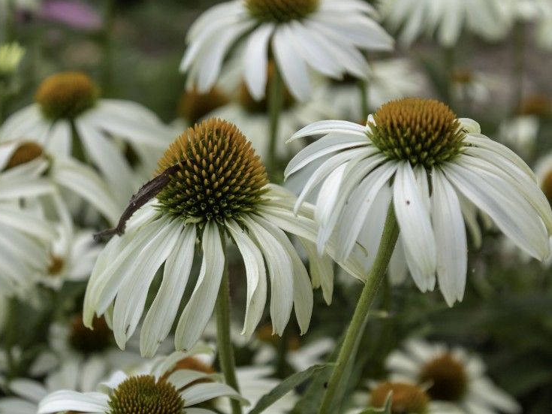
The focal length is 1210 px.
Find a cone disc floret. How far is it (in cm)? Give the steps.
Location: (212, 174)
Endpoints: (164, 210), (250, 146)
Apparent size = √((250 − 164)² + (210 − 146)²) = 107 px
Actual size ≈ 3.4 cm
Depth = focal length × actual size ÷ apparent size = 1210 × 3.4 ÷ 107 = 38.4 cm
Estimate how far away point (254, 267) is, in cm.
35.1
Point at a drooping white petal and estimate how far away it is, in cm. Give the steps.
Location: (449, 239)
Endpoints: (440, 170), (453, 302)
Apparent size = √((453 − 440)² + (302 − 170)²) = 133 px
Actual size ≈ 3.7 cm
Depth = focal length × actual size ÷ apparent size = 1210 × 3.7 ÷ 133 = 33.7 cm
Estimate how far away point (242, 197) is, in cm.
37.3
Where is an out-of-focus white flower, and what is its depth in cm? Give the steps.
Location: (89, 129)
Endpoints: (26, 107), (160, 153)
Apparent size = √((160 − 26)² + (153 − 107)²) = 142 px
Actual size ≈ 6.7 cm
Depth = focal length × actual size ÷ apparent size = 1210 × 6.7 ÷ 142 = 57.1 cm
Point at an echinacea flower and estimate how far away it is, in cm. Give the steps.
Location: (206, 220)
Endpoints: (86, 324), (285, 191)
Apparent size = √((285 − 86)² + (324 − 191)²) = 239 px
Actual size ≈ 7.3 cm
Depth = focal length × actual size ÷ apparent size = 1210 × 7.3 ÷ 239 = 37.0 cm
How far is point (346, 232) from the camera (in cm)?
34.1
